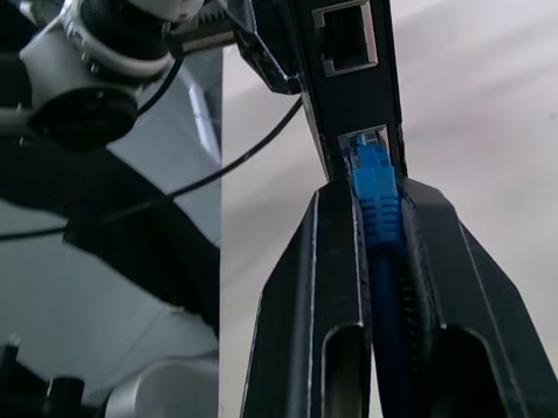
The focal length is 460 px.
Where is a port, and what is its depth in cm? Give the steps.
Location: (344, 25)
Endpoints: (340, 4), (353, 70)
Size in pixels = sqrt((353 - 340)**2 + (70 - 4)**2) = 67 px
Actual size ~ 1.5 cm
Distance = focal length * actual size / size in pixels = 460 * 1.5 / 67 = 10.3 cm
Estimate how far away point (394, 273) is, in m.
0.074
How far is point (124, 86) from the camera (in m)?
0.278
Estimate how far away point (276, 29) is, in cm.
12.4
